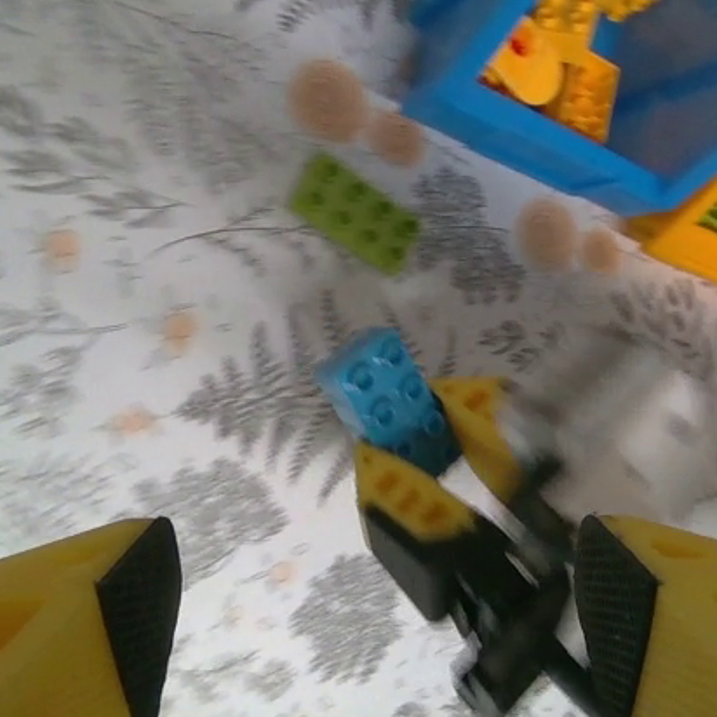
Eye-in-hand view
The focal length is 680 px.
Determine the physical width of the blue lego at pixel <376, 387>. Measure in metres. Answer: About 0.033 metres.
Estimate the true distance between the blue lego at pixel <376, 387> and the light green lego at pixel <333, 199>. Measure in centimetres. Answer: Roughly 10.4 centimetres.
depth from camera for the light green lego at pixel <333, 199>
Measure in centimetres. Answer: Depth: 31.9 centimetres.
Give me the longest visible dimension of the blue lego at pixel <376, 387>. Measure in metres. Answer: Roughly 0.062 metres.
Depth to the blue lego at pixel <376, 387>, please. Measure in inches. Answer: Close to 10.0 inches.
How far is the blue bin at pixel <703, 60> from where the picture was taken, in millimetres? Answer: Maybe 348 millimetres.
